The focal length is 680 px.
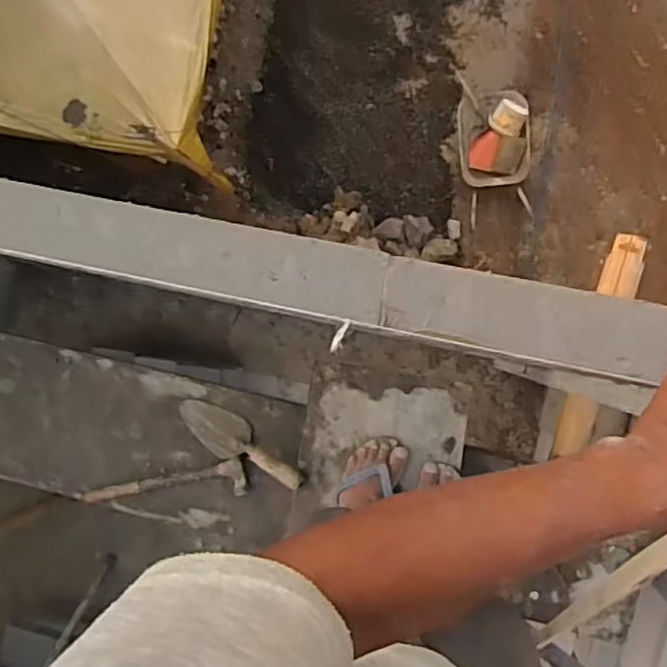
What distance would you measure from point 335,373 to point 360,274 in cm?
65.8

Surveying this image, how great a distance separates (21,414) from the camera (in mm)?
1475

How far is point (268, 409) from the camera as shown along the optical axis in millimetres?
1388

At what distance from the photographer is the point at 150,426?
1.423 meters

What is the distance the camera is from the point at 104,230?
2.301 feet

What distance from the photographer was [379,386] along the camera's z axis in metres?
1.293

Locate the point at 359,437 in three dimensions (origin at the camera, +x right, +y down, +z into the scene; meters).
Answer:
(0.051, 0.202, 1.299)

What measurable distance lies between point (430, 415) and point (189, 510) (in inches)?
21.88

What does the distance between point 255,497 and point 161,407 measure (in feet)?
0.888

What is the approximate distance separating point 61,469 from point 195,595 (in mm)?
1366

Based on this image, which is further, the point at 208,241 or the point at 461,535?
the point at 208,241

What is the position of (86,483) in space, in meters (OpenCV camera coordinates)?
(-0.554, 0.338, 1.518)

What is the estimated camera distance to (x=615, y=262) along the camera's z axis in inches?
52.77

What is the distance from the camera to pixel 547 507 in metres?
0.351

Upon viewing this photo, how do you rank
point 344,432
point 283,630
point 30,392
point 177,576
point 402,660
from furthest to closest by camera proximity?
1. point 30,392
2. point 344,432
3. point 402,660
4. point 177,576
5. point 283,630

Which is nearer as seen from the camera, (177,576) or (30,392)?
(177,576)

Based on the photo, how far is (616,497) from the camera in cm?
35.2

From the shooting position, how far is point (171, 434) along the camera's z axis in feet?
4.661

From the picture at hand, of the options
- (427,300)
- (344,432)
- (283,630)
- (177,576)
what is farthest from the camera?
(344,432)

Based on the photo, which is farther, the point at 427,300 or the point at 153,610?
the point at 427,300

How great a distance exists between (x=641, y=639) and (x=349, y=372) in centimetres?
101.9

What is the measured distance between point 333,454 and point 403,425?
0.145m

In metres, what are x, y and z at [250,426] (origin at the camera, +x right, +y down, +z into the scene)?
(-0.172, 0.193, 1.394)
